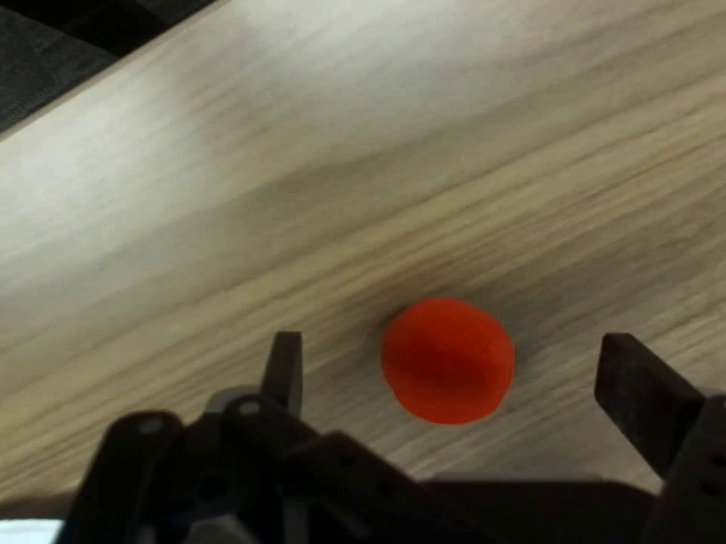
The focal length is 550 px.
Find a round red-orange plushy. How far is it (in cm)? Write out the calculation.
Location: (447, 344)
Edge pixels: (381, 361), (513, 361)
Apparent size = 513 - 381 = 132 px
True size ~ 4.3 cm
Depth = focal length * true size / apparent size = 550 * 4.3 / 132 = 17.9 cm
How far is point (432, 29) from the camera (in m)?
0.188
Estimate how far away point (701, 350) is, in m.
0.217
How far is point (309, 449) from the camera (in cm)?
9.4
